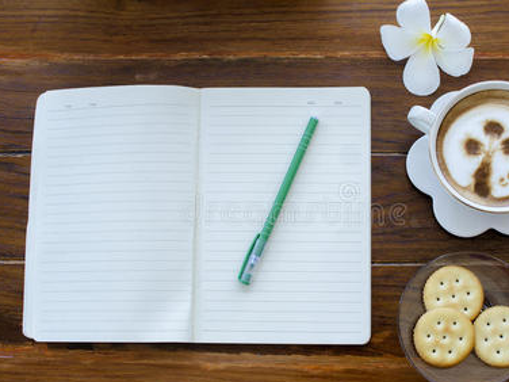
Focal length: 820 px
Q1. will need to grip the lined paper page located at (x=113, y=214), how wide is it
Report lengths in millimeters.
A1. 137 mm.

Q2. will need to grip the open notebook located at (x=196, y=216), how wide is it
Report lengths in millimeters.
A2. 284 mm.

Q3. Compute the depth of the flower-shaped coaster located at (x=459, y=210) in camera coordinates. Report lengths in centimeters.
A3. 67.3 cm.

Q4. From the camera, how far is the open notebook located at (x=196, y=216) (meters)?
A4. 0.686 m.

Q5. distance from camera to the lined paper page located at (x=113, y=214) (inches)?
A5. 26.9 in.

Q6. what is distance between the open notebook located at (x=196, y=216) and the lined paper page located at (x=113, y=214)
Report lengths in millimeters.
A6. 70 mm.

